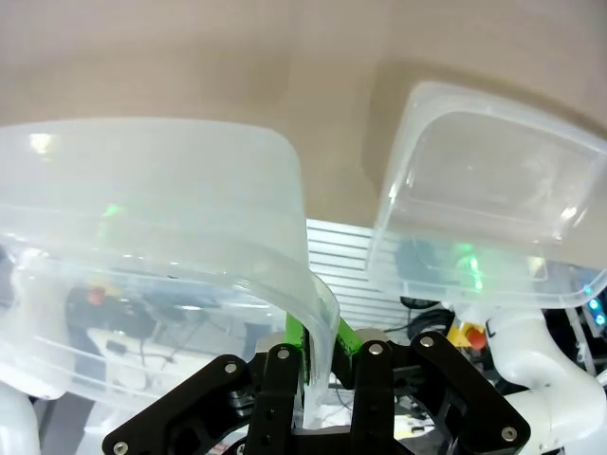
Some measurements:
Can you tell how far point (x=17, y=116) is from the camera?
Roughly 319 mm.
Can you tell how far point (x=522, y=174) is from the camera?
Roughly 336 mm.
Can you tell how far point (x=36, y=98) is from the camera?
Roughly 304 mm.
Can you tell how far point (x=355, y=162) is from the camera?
Roughly 351 mm.
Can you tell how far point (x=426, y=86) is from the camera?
Roughly 286 mm.
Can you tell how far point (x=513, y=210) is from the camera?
Roughly 371 mm.
